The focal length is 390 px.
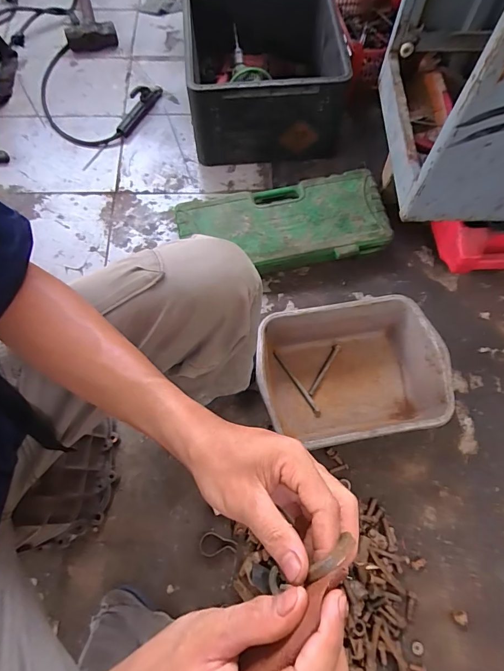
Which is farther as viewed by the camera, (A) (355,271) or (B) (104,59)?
(B) (104,59)

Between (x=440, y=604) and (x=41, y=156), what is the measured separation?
135.2cm

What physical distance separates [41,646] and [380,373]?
2.300 feet

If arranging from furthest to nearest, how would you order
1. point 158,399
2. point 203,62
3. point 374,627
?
1. point 203,62
2. point 374,627
3. point 158,399

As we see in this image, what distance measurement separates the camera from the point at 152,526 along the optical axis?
0.714 metres

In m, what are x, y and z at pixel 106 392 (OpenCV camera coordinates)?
(-0.115, 0.046, 0.303)

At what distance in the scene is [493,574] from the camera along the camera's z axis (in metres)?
0.694

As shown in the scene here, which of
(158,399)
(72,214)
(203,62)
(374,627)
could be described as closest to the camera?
(158,399)

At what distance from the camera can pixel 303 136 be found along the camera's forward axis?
0.984m

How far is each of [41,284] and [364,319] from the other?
0.629 meters

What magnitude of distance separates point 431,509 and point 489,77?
707mm

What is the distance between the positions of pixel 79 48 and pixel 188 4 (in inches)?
15.05

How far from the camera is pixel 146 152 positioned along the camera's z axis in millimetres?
1060

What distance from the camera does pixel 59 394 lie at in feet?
1.307

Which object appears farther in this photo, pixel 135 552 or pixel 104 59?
pixel 104 59

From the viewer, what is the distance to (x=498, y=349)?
0.860 meters

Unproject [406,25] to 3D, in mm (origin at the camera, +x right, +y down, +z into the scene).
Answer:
(313, -628, 795)

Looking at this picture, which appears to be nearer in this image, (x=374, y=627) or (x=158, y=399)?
(x=158, y=399)

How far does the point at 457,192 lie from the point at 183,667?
30.27 inches

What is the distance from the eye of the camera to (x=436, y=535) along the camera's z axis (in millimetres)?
716

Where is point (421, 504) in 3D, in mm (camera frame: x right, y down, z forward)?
(327, 327, 734)

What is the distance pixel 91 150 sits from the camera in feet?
3.381

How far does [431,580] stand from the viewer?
0.686 metres
